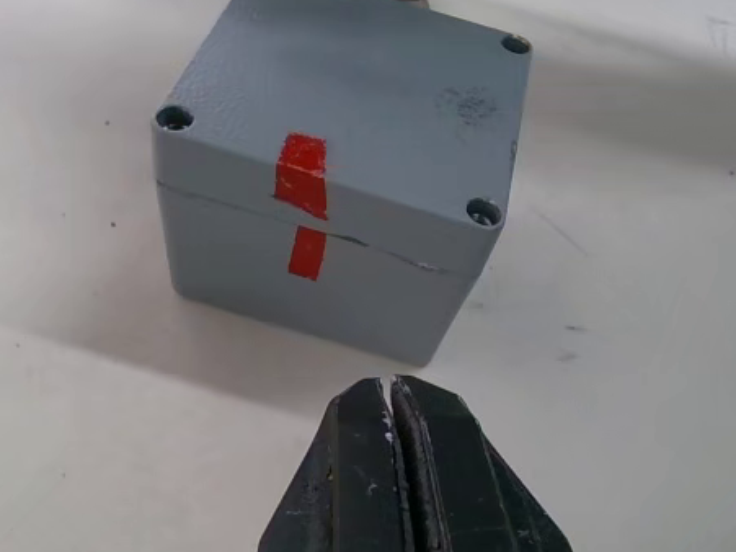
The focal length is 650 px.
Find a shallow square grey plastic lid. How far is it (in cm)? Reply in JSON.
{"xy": [412, 90], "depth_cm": 14.8}
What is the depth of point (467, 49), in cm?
16.1
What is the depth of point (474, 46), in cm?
16.3
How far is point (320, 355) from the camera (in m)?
0.17
